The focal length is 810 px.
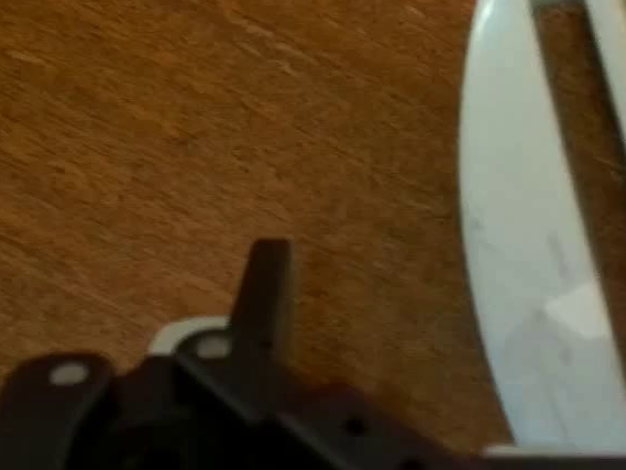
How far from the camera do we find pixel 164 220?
0.286 m

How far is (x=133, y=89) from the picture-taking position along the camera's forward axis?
0.295 metres

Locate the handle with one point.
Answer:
(533, 225)

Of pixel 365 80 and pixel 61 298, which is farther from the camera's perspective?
pixel 365 80

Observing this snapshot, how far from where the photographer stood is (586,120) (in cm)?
32.1

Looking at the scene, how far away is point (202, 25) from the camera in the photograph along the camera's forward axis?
305 millimetres

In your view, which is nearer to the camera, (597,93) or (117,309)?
(117,309)

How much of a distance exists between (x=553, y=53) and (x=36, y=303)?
221 millimetres

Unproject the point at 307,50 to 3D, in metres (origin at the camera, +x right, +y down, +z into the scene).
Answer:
(-0.002, -0.072, 0.309)

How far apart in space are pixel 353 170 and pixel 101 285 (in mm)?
98

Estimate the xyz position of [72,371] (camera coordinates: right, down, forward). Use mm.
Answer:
(-32, 18, 110)

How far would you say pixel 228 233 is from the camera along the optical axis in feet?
0.943

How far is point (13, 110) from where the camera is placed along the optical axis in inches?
11.28

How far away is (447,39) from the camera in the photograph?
32.0 centimetres

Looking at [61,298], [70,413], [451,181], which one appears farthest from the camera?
[451,181]

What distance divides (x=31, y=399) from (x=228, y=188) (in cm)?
19.0

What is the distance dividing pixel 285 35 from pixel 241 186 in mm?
64

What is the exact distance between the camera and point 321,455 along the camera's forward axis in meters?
0.088
